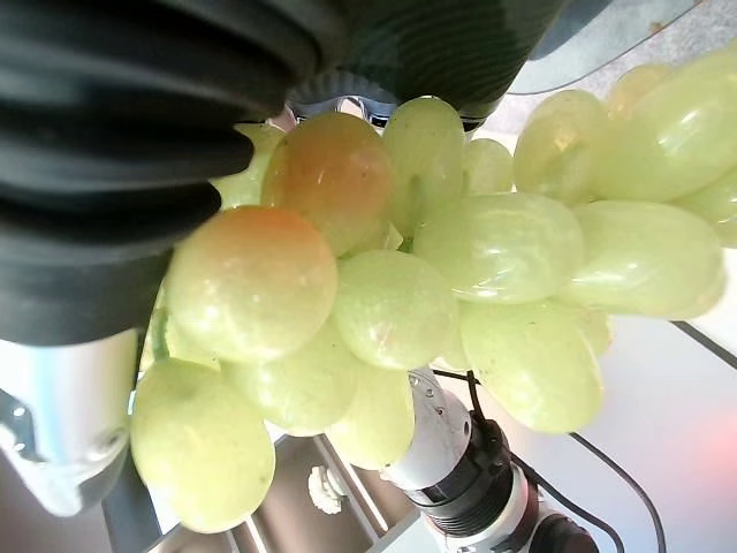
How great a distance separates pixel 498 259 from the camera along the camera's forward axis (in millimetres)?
67

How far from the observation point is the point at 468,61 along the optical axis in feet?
0.26

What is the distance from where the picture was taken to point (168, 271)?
2.39 inches

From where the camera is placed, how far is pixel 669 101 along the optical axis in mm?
67

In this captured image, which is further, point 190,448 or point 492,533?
point 492,533

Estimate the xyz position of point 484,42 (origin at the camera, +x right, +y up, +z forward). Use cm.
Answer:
(2.7, 5.2, 7.5)

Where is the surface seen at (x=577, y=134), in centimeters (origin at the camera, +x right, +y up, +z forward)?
(4.6, 3.3, 7.6)

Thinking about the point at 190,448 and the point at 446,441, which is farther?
the point at 446,441

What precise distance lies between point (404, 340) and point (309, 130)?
44 mm

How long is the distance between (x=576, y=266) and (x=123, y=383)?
0.273 ft

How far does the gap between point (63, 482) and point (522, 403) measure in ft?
0.29

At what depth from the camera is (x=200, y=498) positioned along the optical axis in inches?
2.69

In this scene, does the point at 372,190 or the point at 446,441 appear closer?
the point at 372,190

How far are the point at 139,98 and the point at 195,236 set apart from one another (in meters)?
0.02

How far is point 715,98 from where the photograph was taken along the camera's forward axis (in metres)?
0.06

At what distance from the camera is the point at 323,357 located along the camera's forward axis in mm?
67

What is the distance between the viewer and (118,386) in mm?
63

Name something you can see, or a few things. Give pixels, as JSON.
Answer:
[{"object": "grapes", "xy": [390, 307]}]
